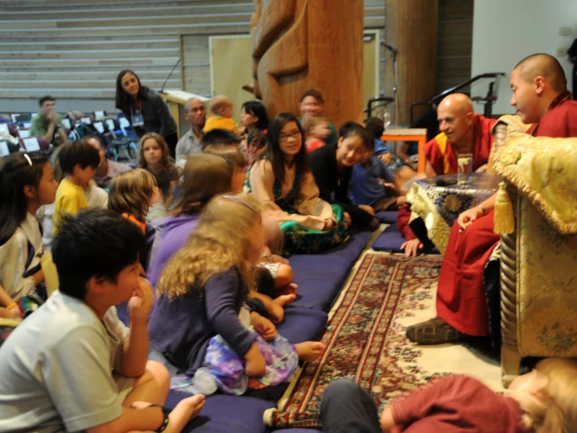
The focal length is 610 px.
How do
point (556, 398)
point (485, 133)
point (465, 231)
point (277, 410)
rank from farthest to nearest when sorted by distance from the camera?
point (485, 133) > point (465, 231) > point (277, 410) > point (556, 398)

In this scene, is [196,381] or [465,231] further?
[465,231]

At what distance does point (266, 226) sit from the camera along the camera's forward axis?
3030 millimetres

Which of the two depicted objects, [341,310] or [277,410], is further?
[341,310]

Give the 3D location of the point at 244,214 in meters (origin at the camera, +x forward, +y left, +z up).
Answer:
(2.05, 0.15, 0.01)

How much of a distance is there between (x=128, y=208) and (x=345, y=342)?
3.97ft

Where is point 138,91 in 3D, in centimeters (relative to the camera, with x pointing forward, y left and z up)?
(572, 139, 116)

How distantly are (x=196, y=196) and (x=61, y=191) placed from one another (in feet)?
3.54

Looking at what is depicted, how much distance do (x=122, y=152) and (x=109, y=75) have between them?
317 cm

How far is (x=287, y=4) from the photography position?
4.62 meters

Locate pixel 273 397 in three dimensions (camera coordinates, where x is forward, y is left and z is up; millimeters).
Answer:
(2163, 54, -637)

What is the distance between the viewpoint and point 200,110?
209 inches

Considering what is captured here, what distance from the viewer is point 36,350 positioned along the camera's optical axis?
1352 millimetres

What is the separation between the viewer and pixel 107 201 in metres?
3.26

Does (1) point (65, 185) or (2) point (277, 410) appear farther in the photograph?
(1) point (65, 185)

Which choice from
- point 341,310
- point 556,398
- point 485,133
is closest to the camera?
point 556,398

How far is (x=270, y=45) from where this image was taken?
4.99m

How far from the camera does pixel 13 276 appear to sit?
256 centimetres

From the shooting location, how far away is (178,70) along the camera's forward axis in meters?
11.7

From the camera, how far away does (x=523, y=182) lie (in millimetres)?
2024

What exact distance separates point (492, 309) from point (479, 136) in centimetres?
161

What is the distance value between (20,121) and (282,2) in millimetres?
6971

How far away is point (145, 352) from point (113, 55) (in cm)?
1126
